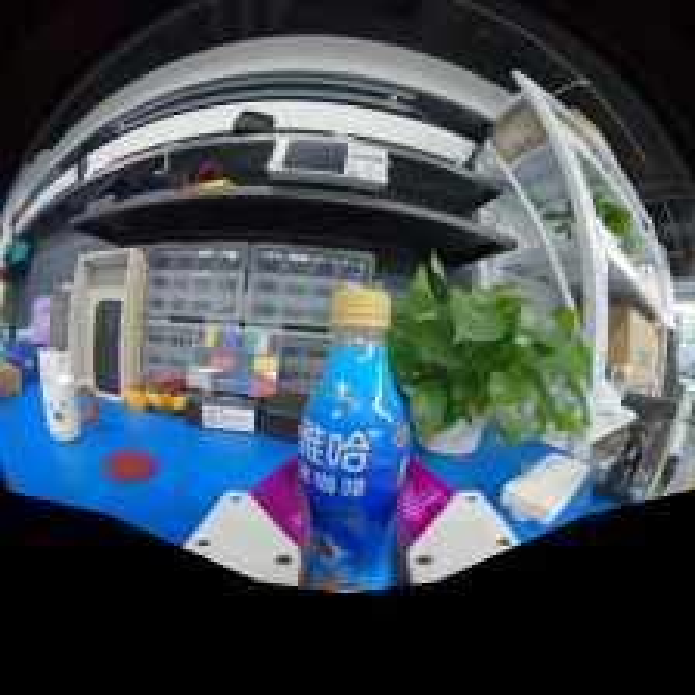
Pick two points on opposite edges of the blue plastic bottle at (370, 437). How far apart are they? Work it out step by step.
Real size ~ 4.5 cm
Edge pixels: (299, 437), (411, 437)
Apparent size = 411 - 299 = 112 px
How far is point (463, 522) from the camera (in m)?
0.072
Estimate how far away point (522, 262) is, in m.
0.709
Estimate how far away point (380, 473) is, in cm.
9.5
